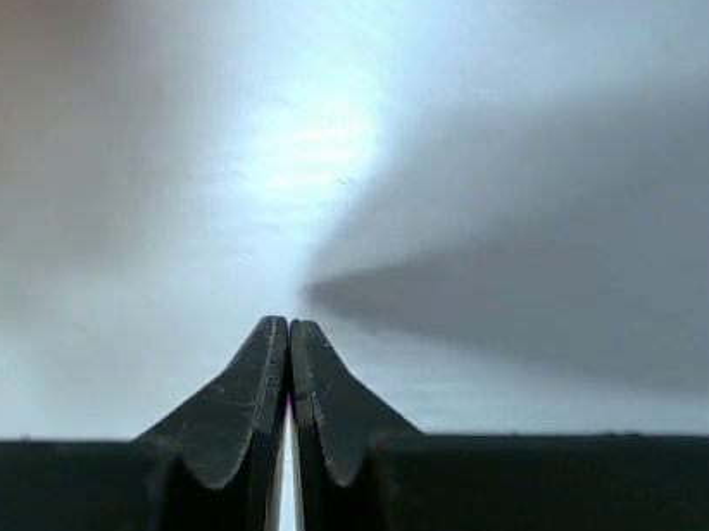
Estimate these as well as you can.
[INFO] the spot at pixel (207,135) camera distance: 150 mm
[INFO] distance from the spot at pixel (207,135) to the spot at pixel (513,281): 73 mm
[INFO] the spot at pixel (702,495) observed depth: 33 mm
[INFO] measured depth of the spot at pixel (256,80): 141 mm
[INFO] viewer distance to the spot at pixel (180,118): 150 mm
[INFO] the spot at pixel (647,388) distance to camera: 148 mm
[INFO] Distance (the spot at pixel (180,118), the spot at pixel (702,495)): 136 mm
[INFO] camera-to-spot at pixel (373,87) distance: 135 mm
